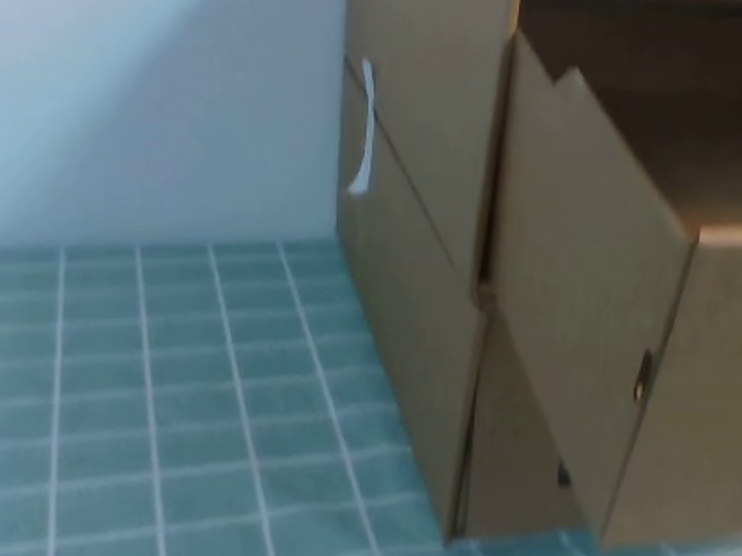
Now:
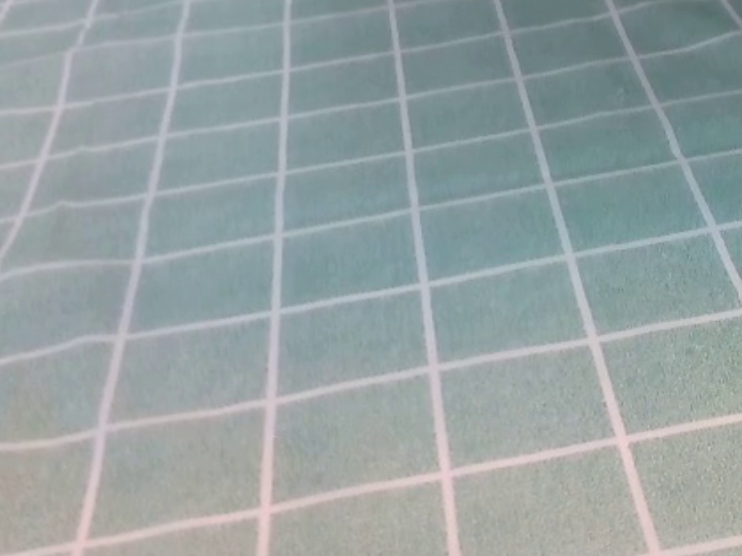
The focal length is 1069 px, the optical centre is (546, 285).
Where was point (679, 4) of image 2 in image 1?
[323, 510]
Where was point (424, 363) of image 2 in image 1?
out of view
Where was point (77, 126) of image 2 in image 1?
out of view
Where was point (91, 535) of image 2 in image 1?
out of view
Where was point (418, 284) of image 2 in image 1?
out of view
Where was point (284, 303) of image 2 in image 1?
out of view
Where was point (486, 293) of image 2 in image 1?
out of view
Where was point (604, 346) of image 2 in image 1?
out of view
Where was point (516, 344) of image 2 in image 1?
out of view
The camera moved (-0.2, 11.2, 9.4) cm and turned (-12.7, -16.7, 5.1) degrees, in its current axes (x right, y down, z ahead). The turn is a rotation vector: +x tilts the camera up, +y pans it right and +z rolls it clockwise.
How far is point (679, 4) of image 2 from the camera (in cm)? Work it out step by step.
In image 1: (323, 510)
Lens distortion: small
Without the rotation = (323, 510) rotated by (12.7, 16.7, -5.1) degrees = (650, 271)
Shift in y = 271 - 4 = 267 px
Pixels from centre = 271 - 285 = -14 px
Depth = (focal length * move down - pixels from centre * move ahead) / shift = (1069 * 11.2 - (-14) * 9.4) / 267 = (11972.8 - (-131.6)) / 267 = 12104.4 / 267 = 45.3 cm
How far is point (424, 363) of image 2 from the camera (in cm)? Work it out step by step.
In image 1: out of view, so can't triangulate
Depth ≈ 31.2 cm
